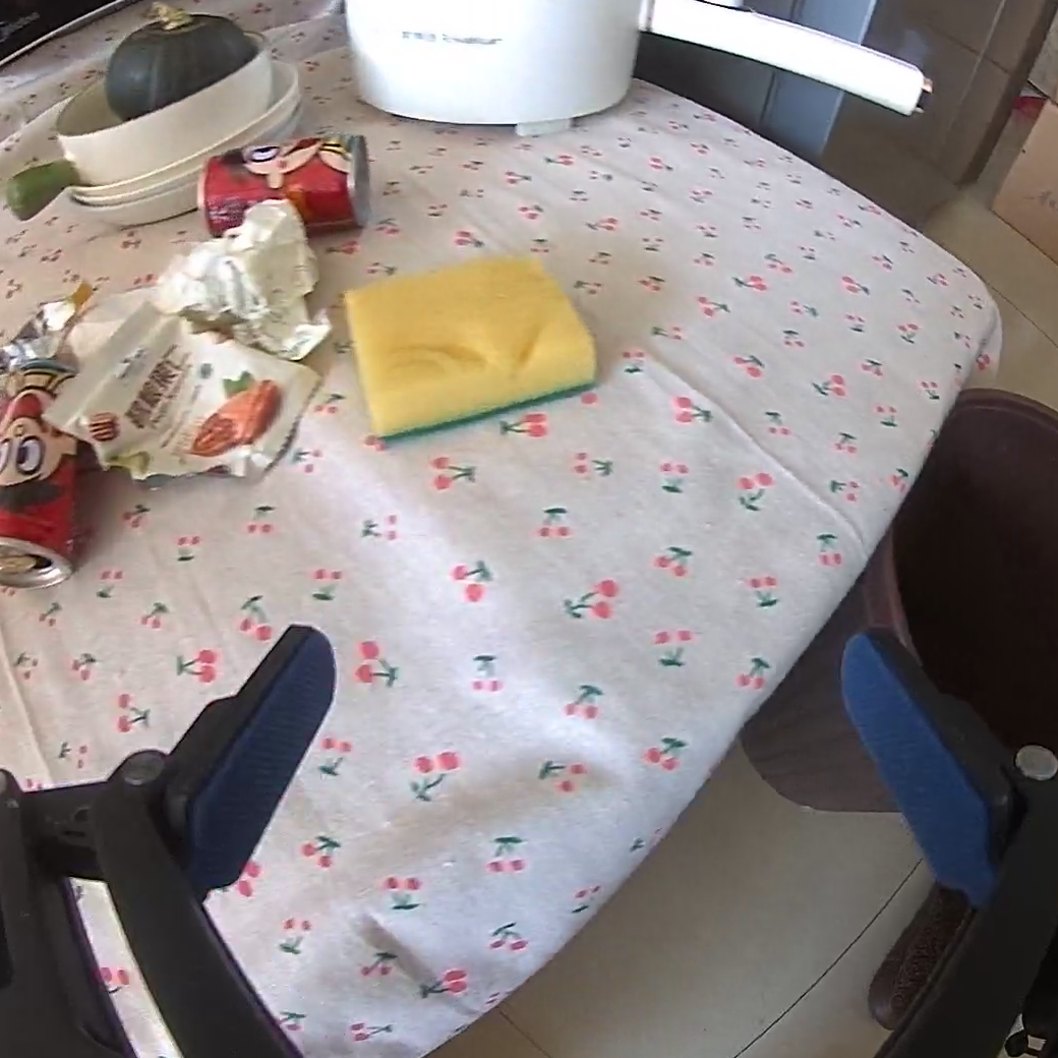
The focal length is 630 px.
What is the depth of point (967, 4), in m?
0.464
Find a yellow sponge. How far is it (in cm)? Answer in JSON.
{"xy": [467, 355], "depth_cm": 22.2}
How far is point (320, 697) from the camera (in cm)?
9.8
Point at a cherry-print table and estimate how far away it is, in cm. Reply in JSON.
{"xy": [572, 532], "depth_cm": 21.6}
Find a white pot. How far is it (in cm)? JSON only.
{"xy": [503, 13], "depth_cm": 30.2}
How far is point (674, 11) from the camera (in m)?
0.344
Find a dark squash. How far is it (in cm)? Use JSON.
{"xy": [175, 94], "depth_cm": 26.2}
